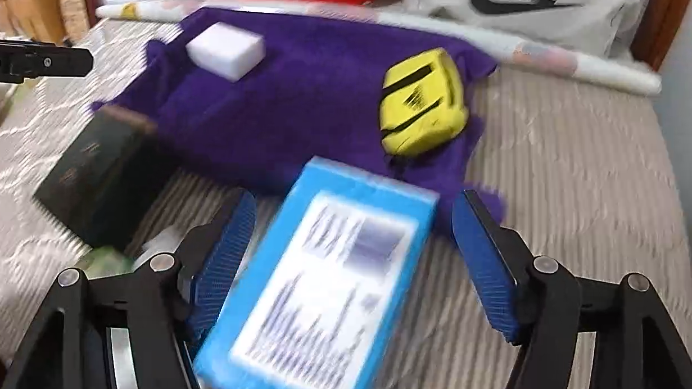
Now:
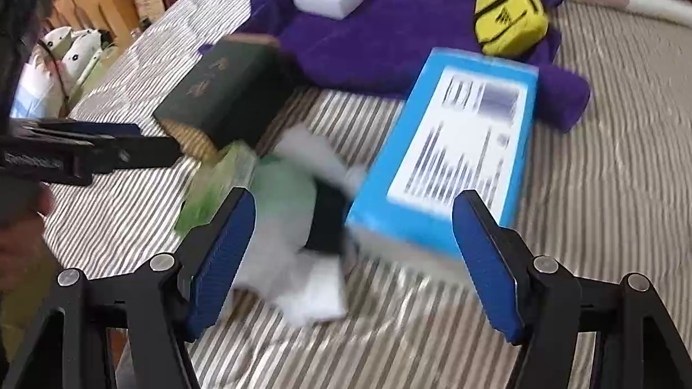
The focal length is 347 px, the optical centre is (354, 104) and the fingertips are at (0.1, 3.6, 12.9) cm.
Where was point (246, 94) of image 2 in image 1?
[117, 184]
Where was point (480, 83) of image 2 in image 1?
[357, 218]
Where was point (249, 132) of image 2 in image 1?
[121, 230]
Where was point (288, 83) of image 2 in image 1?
[169, 163]
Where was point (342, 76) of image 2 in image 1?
[222, 165]
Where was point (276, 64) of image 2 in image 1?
[150, 148]
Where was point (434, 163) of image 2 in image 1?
[283, 325]
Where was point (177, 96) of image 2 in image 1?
[52, 182]
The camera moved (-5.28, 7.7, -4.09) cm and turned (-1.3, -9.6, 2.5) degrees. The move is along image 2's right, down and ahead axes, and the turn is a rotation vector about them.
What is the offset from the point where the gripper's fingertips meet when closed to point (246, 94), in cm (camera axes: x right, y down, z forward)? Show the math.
In image 1: (117, 184)
Lens distortion: too large to triangulate
Depth ≈ 28.6 cm
Right of the camera ≈ -9.2 cm
Down from the camera ≈ -0.9 cm
From the fingertips = (right, down, depth) - fingertips = (-9.2, -0.9, 28.6) - (0.1, 3.6, 12.9) = (-9.3, -4.5, 15.7) cm
Between the fingers? no
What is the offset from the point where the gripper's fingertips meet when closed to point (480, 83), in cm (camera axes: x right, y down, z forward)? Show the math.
In image 1: (357, 218)
Lens distortion: small
Corrected for the turn = (357, 218) rotated by (1.3, 9.6, -2.5) degrees = (420, 210)
Shift in y = 210 - 83 = 127 px
Pixels from centre = 210 - 104 = 106 px
Depth = (focal length · move down - pixels from centre · move ahead) / shift = (347 · 7.7 - 106 · (-4.09)) / 127 = (2671.9 - (-433.54)) / 127 = 3105.44 / 127 = 24.5 cm
Right of the camera ≈ 9.3 cm
Down from the camera ≈ -1.6 cm
From the fingertips = (right, down, depth) - fingertips = (9.3, -1.6, 24.5) - (0.1, 3.6, 12.9) = (9.2, -5.2, 11.6) cm
Between the fingers? no
